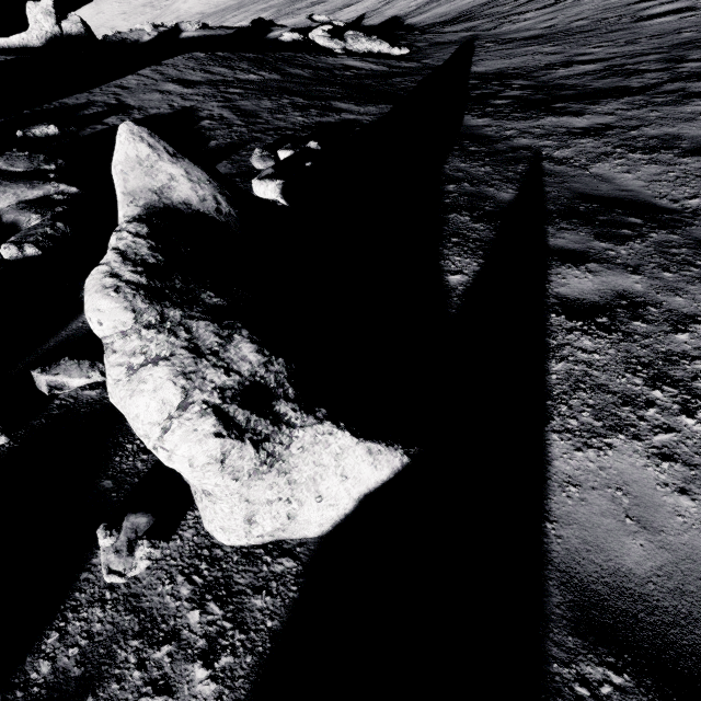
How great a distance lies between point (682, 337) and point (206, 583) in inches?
193

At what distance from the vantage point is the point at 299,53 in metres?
15.6

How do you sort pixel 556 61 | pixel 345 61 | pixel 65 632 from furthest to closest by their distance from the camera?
pixel 345 61 > pixel 556 61 > pixel 65 632

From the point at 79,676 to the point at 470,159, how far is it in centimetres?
863

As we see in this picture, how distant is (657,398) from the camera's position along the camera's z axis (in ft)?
10.5

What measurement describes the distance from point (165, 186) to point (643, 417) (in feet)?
14.3

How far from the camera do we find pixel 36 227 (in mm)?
5012

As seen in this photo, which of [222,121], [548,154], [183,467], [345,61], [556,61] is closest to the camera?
[183,467]

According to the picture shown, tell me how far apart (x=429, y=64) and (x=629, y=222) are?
1393 cm

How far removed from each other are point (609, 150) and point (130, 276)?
27.7 ft

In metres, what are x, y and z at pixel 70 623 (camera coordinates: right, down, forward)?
(-1.87, 1.83, 2.34)

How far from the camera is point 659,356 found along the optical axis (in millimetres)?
3473

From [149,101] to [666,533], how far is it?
47.6 feet

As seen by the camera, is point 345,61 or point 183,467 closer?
point 183,467

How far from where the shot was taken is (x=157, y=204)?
2506 millimetres

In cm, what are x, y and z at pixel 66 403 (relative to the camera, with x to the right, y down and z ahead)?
(-276, 52, 341)

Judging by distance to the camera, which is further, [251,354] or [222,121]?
[222,121]

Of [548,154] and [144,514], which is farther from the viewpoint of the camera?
[548,154]

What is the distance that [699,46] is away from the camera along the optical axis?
31.2ft

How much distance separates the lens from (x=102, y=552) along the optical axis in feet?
8.45

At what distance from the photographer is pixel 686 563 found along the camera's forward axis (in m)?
2.42

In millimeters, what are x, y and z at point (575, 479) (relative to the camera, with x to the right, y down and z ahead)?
(1811, 1036, 2820)

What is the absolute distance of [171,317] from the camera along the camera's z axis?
7.17ft
